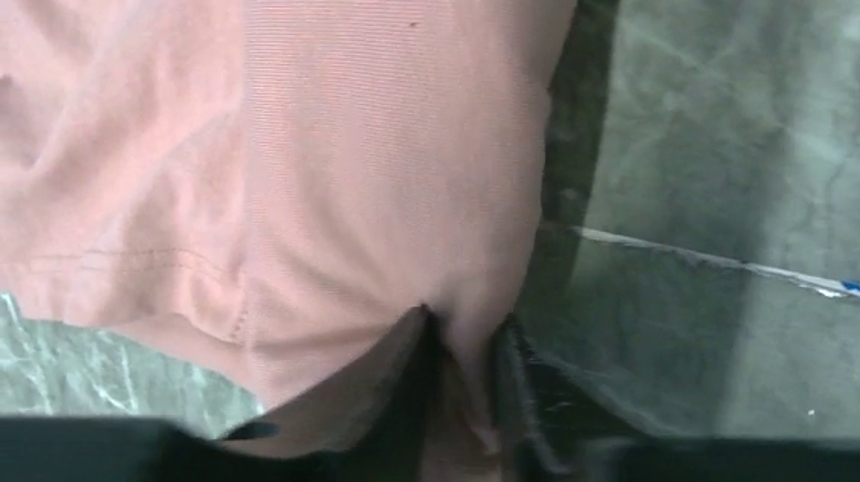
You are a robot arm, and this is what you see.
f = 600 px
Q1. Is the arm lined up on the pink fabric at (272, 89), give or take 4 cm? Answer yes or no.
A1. No.

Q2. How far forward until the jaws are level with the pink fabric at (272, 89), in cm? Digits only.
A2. 3.2

